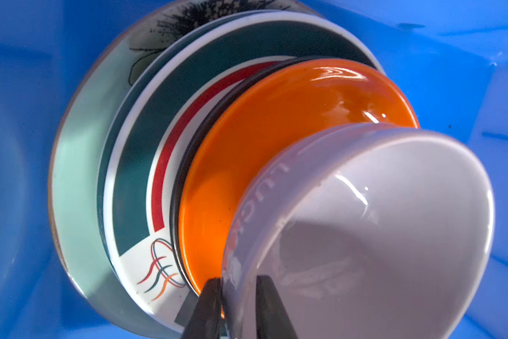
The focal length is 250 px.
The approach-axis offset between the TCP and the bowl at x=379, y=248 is 38 mm.
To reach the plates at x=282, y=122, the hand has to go right.
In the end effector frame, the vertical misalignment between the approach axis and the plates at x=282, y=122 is 48 mm up.
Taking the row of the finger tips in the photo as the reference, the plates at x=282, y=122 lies above it.
